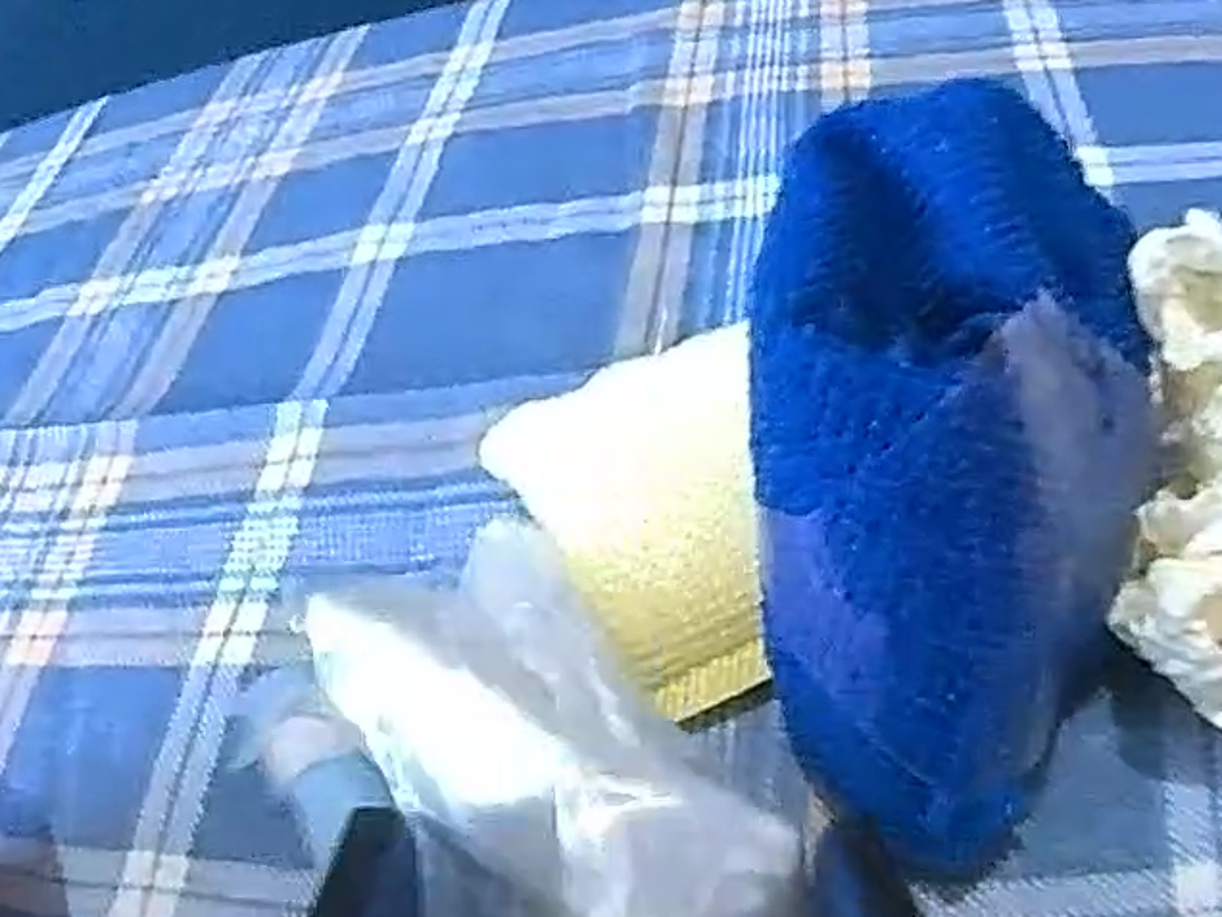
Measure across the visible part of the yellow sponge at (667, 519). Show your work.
Physical span ≈ 5.1 cm
Edge pixels: (602, 372), (743, 690)
Span in pixels = √((743 - 602)² + (690 - 372)²) = 348 px
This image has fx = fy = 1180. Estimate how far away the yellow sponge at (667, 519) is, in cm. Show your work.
Distance = focal length · physical span / span in pixels = 1180 · 5.1 / 348 = 17.3 cm
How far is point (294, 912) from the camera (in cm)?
15.9
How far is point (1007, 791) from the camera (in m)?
0.13
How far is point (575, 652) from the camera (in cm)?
13.8
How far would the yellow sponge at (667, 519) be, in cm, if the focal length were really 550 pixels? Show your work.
Distance = focal length · physical span / span in pixels = 550 · 5.1 / 348 = 8.1 cm
